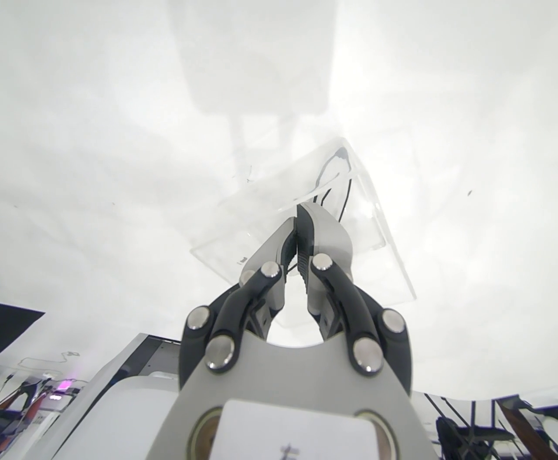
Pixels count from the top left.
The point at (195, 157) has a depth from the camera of 113 mm.
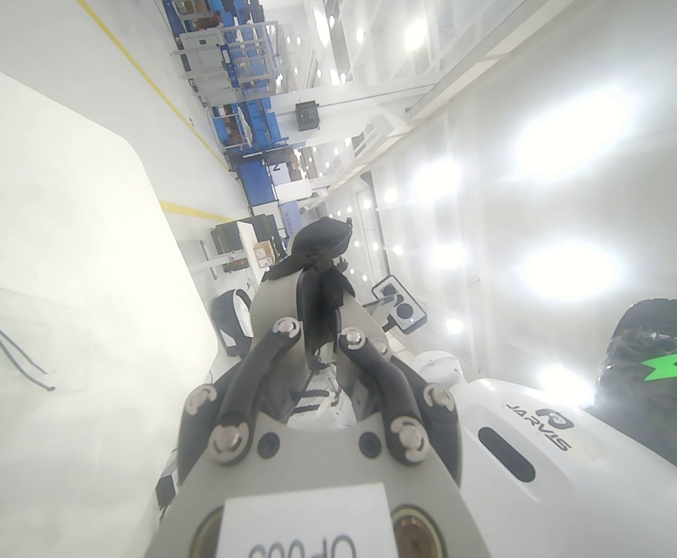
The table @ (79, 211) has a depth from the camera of 371 mm.
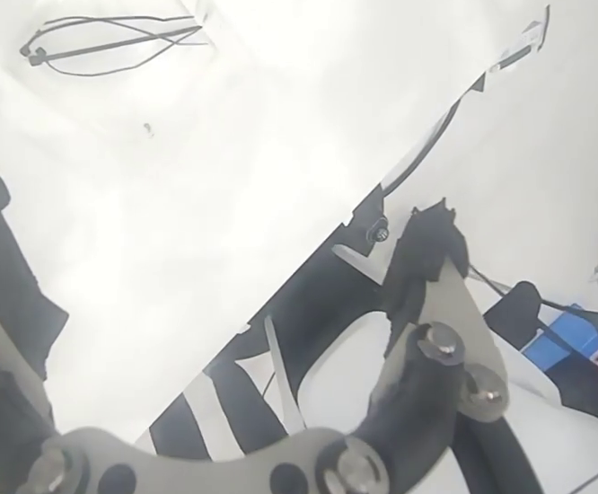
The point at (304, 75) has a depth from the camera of 282 mm.
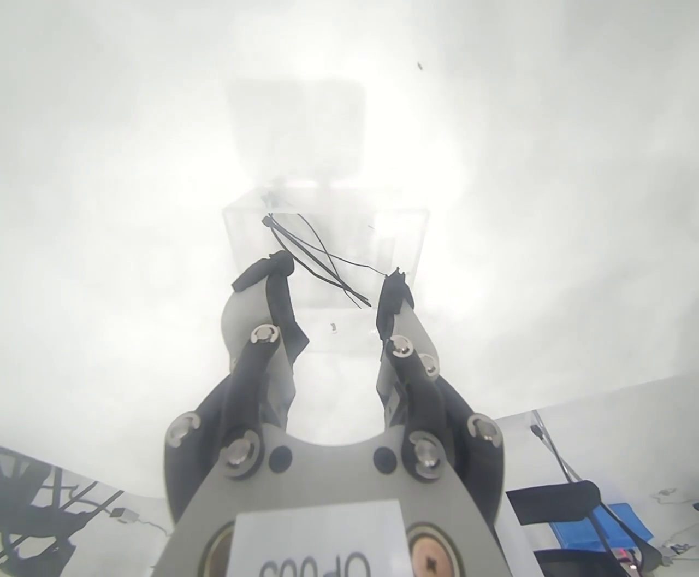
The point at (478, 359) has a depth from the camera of 223 mm.
